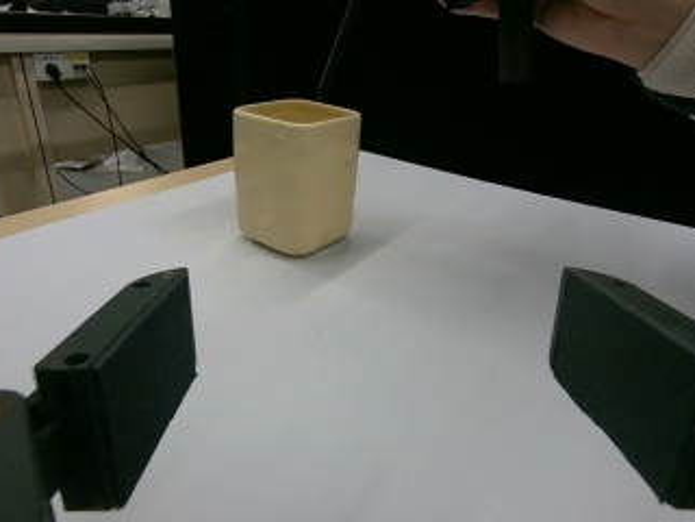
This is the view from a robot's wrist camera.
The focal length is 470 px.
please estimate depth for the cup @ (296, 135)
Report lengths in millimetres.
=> It's roughly 338 mm from the lens.
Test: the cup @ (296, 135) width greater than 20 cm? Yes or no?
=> No.
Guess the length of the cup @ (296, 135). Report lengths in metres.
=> My estimate is 0.140 m.
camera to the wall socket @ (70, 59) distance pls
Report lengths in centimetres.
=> About 139.1 cm.
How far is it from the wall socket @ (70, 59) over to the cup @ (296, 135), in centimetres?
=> Close to 139.6 cm.
